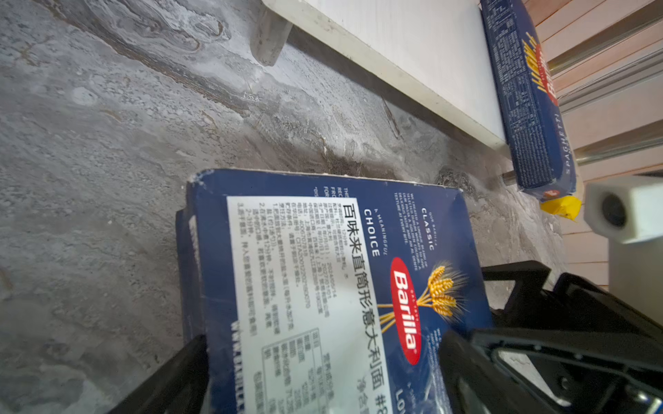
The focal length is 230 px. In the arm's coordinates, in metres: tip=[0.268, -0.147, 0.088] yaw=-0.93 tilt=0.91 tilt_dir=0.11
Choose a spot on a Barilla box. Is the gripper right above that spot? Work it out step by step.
Barilla box: at (542, 156)
Going straight down, the gripper lands at: (326, 342)
Gap right in the image ≈ 0.257 m
Gap up in the image ≈ 0.142 m
Image right, in the arm's axes = (cos(yaw), sin(yaw)) = (cos(-0.93), sin(-0.93)) = (0.598, -0.802)
Image up, in the arm's axes = (-sin(yaw), cos(yaw)) = (0.802, 0.598)
Move = gap right × image right + gap up × image up = 0.257 × (0.598, -0.802) + 0.142 × (0.802, 0.598) = (0.268, -0.121) m
Goal = tip + move = (0.268, -0.147) + (0.268, -0.121) = (0.536, -0.268) m
Distance to move = √(0.268² + (-0.121)²) = 0.294 m
Lined up (within 0.02 m)? 0.294 ≥ 0.02, so no
